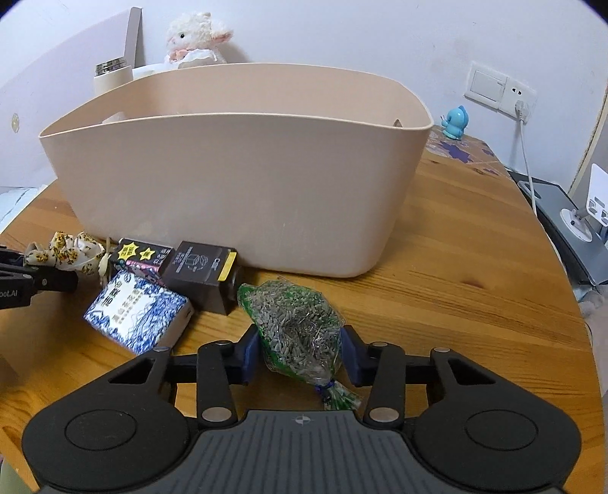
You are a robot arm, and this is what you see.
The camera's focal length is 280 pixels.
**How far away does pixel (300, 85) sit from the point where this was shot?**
Estimated at 264 mm.

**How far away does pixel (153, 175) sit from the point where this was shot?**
Estimated at 143 mm.

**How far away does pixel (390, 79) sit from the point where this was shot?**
Estimated at 228 mm.

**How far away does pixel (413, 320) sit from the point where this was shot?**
Estimated at 186 mm.

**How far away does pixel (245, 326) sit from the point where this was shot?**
Estimated at 177 mm.

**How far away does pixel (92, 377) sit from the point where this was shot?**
Estimated at 139 mm.

